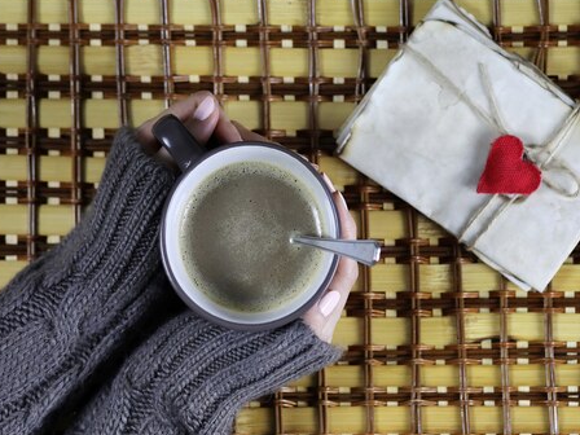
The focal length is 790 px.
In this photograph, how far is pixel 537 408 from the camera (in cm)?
71

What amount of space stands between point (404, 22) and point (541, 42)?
0.12 metres

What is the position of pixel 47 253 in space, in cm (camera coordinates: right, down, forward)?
(-21, 3, 68)

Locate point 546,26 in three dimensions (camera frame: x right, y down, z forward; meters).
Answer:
(0.23, -0.17, 0.70)

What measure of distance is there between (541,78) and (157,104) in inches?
13.4

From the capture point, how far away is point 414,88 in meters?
0.67

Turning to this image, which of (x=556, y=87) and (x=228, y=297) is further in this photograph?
(x=556, y=87)

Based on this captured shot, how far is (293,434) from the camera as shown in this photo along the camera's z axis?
71 centimetres

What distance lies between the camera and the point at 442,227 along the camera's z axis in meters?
0.70

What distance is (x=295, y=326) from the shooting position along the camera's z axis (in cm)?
60

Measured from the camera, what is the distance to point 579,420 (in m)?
0.71

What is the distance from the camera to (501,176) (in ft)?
2.14

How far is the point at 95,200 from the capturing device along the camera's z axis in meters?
0.64

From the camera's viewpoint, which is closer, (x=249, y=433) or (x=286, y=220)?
(x=286, y=220)

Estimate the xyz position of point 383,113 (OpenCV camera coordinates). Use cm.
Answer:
(8, -9, 68)

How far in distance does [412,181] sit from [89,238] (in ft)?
0.90

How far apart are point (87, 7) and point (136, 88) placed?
0.08m

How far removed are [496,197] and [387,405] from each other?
21 cm

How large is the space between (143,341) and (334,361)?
0.17 metres

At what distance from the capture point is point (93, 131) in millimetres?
713

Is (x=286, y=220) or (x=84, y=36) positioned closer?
(x=286, y=220)
